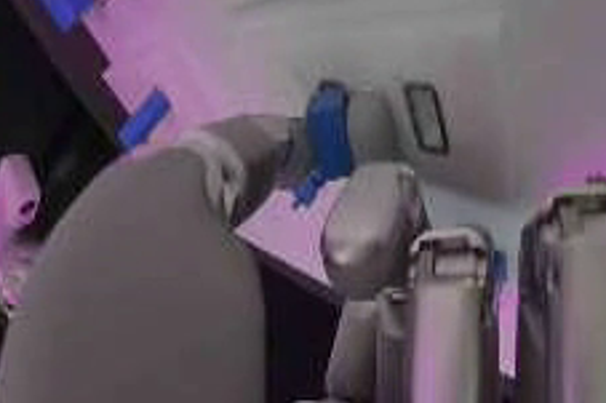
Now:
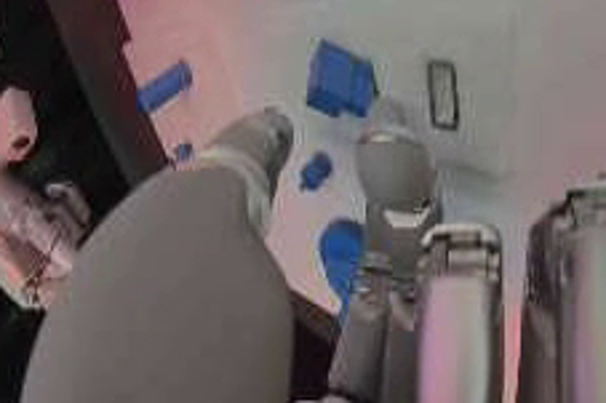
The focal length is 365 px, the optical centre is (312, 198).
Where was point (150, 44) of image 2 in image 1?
[128, 70]
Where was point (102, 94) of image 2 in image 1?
[100, 111]
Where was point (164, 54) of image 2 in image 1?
[141, 81]
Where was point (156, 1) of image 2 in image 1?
[122, 28]
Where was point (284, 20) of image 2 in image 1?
[243, 41]
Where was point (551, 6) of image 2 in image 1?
[554, 8]
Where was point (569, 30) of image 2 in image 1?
[580, 36]
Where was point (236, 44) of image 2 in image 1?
[203, 66]
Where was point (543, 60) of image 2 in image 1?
[547, 72]
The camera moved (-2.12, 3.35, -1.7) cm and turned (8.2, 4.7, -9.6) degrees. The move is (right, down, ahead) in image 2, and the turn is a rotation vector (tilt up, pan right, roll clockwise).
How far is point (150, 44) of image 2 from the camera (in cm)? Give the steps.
Match in image 1: (128, 70)
Lens distortion: too large to triangulate
Depth by eye ~ 27.8 cm
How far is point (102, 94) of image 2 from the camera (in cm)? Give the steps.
Match in image 1: (100, 111)
Lens distortion: too large to triangulate
Depth by eye ~ 46.5 cm
